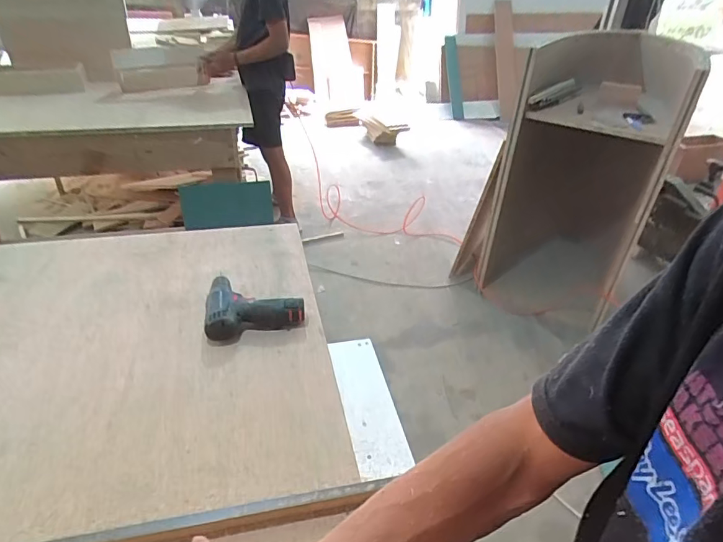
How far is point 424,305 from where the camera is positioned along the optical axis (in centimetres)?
220.8

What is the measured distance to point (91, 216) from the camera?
2.583 metres

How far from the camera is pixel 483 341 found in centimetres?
204.4

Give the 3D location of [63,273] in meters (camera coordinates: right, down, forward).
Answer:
(-0.634, 0.006, 1.008)

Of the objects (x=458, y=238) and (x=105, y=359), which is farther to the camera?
(x=458, y=238)

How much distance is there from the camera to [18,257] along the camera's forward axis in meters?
1.036

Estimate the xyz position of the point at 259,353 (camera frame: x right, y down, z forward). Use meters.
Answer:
(-0.186, 0.150, 0.864)

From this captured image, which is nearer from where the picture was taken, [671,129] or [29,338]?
[29,338]

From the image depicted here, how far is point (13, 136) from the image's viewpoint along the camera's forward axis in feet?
5.384

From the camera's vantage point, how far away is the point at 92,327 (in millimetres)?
887

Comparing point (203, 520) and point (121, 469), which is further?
point (121, 469)

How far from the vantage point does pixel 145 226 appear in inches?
99.73

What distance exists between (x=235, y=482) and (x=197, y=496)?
51 mm

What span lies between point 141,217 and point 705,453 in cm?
273.5

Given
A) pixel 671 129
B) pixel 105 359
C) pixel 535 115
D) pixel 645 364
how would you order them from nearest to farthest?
pixel 645 364, pixel 105 359, pixel 671 129, pixel 535 115

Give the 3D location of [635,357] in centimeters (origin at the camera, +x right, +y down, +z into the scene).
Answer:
(17.6, 5.6, 30.4)

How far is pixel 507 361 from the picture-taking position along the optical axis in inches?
75.87

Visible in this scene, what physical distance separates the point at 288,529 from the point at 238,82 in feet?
7.562

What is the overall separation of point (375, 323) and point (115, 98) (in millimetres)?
1528

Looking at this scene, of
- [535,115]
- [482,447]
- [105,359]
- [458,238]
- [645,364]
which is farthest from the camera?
[458,238]

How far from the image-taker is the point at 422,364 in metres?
1.896

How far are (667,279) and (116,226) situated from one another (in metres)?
2.776

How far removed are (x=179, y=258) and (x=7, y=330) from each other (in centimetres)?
34.2
